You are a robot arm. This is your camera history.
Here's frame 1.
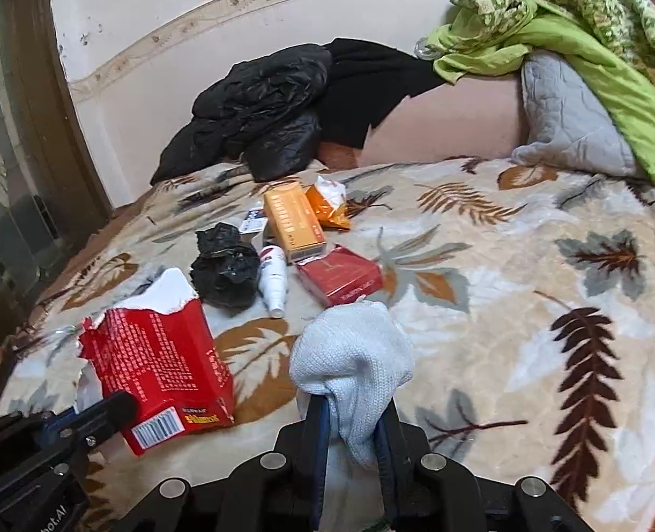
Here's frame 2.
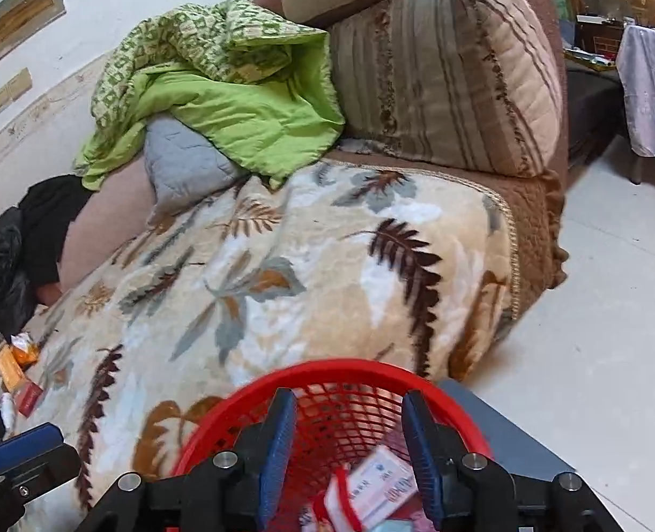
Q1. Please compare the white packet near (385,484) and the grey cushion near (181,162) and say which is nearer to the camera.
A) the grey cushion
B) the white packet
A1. B

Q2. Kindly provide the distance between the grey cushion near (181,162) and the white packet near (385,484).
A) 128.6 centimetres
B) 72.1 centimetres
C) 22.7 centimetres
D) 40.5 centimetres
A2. B

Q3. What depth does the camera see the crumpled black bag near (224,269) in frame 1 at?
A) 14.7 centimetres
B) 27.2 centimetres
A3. B

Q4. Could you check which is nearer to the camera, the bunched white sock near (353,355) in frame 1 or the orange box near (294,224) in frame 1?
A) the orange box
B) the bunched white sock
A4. B

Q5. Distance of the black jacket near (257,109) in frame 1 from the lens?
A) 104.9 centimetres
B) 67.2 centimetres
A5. B

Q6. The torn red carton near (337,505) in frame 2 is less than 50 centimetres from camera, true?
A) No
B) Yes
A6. B

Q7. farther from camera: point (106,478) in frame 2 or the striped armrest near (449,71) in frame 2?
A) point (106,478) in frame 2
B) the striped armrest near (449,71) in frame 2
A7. B

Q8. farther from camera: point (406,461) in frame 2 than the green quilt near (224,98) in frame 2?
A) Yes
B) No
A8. B

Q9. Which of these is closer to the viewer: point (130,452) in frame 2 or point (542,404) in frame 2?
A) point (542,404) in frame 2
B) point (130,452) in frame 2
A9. B

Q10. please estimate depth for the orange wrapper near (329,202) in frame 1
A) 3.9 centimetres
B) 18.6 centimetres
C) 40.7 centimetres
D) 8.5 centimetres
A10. C

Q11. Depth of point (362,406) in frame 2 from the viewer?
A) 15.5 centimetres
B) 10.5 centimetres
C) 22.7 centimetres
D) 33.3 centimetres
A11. C

